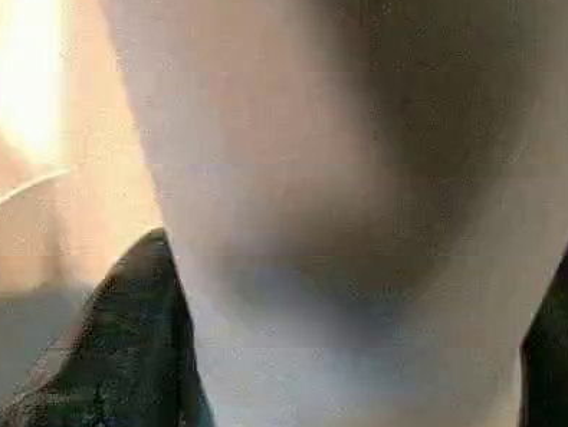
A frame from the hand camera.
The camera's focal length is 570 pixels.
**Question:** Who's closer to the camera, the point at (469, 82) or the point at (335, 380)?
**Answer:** the point at (469, 82)

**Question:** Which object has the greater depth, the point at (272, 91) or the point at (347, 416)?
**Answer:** the point at (347, 416)

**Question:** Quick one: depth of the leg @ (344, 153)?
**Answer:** approximately 4.9 cm

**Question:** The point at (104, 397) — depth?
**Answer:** approximately 6.4 cm

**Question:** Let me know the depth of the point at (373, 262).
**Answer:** approximately 5.5 cm

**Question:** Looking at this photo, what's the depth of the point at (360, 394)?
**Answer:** approximately 6.6 cm

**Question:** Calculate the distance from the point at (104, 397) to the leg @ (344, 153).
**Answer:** approximately 3.9 cm

